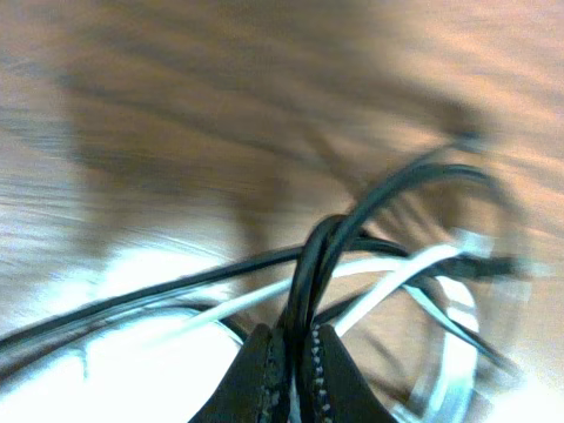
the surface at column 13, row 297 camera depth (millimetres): 117
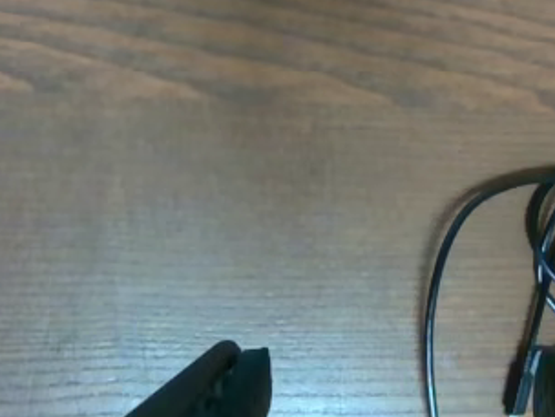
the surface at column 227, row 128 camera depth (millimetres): 286
